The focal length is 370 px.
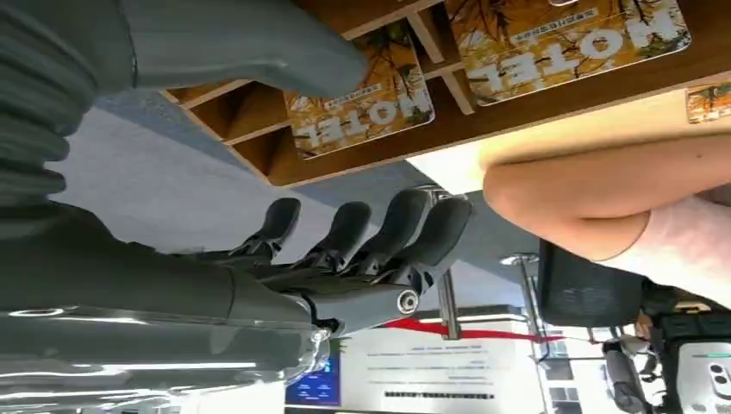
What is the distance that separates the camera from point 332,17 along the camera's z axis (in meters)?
0.138

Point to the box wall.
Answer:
(517, 112)

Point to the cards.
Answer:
(362,116)

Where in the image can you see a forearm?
(603, 190)
